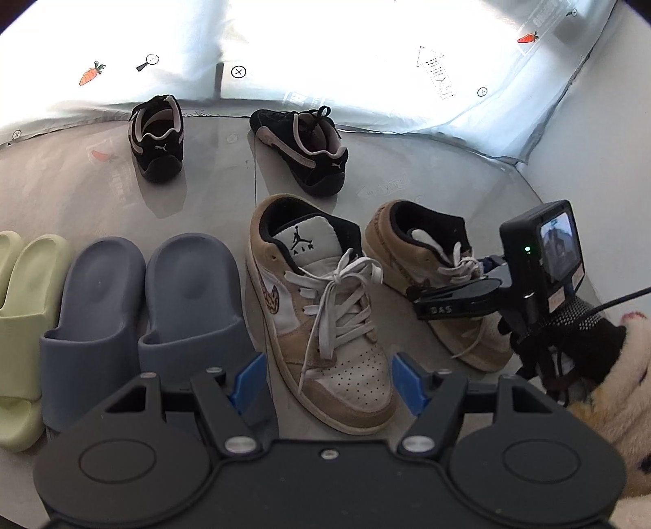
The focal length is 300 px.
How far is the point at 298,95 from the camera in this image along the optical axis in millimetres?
557

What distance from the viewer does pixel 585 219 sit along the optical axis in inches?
23.27

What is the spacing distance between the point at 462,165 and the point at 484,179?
0.226ft

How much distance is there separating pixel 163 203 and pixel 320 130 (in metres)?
0.252

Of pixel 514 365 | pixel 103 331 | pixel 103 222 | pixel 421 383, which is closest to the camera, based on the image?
pixel 421 383

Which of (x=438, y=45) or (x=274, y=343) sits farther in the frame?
(x=438, y=45)

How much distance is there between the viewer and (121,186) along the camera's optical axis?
36.0 cm

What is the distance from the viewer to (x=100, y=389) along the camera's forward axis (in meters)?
0.173

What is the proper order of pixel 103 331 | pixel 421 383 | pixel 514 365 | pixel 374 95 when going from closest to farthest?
1. pixel 421 383
2. pixel 103 331
3. pixel 514 365
4. pixel 374 95

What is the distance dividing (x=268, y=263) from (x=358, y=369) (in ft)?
0.398

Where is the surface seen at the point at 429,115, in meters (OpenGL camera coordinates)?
(0.231, 0.390, -0.609)

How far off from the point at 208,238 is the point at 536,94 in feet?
2.839

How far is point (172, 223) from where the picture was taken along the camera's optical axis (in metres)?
0.351

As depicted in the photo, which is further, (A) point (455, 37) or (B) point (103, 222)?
(A) point (455, 37)

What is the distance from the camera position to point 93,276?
248 mm

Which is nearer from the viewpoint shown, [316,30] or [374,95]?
[316,30]

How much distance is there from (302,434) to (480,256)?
409 mm

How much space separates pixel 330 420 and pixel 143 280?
234 mm

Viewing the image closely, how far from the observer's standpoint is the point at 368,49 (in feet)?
1.568

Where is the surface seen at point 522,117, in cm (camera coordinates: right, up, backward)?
(53.8, 46.2, -63.6)

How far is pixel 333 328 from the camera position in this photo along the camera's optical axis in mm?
249

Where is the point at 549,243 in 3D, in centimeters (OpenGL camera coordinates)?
(17.5, 3.1, -19.6)

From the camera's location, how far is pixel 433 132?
0.681 metres
